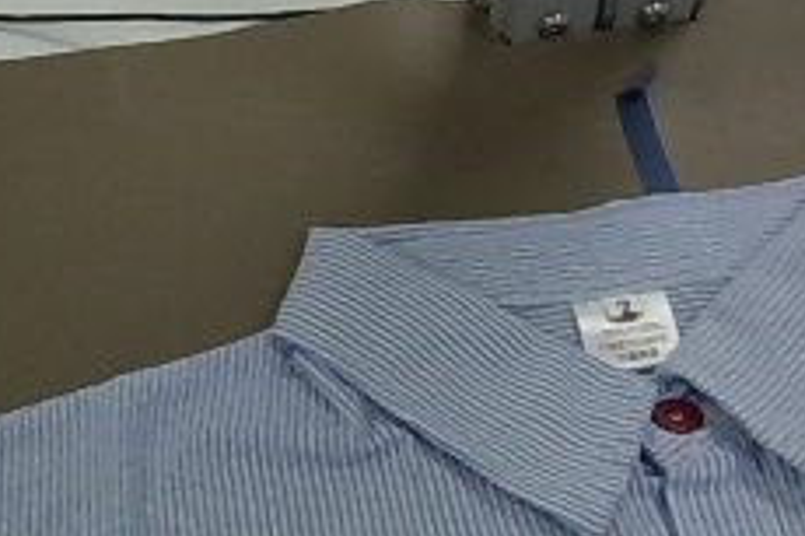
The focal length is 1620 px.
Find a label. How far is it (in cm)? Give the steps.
Position in the image: (631, 331)
Edge pixels: (581, 337), (678, 327)
Span in the image = √((678 − 581)² + (337 − 327)²) = 98 px
True span ≈ 2.7 cm
Depth = focal length × true span / span in the image = 1620 × 2.7 / 98 = 44.6 cm
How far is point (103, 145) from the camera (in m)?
0.510
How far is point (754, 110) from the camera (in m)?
0.500
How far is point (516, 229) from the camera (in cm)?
47.2
